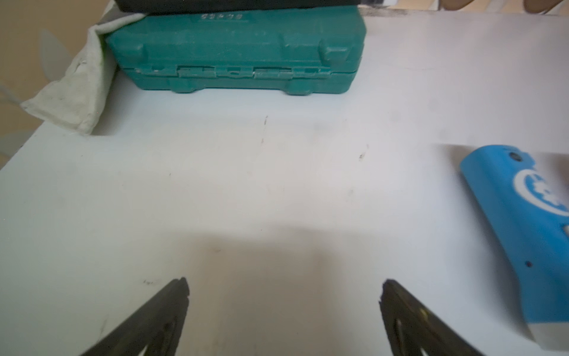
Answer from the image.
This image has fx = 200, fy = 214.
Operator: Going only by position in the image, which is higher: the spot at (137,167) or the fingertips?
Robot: the spot at (137,167)
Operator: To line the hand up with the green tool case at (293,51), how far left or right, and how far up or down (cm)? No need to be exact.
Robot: right by 1 / up by 10
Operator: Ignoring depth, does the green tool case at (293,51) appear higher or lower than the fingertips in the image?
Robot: higher
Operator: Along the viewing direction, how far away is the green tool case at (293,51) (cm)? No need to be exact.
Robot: 18
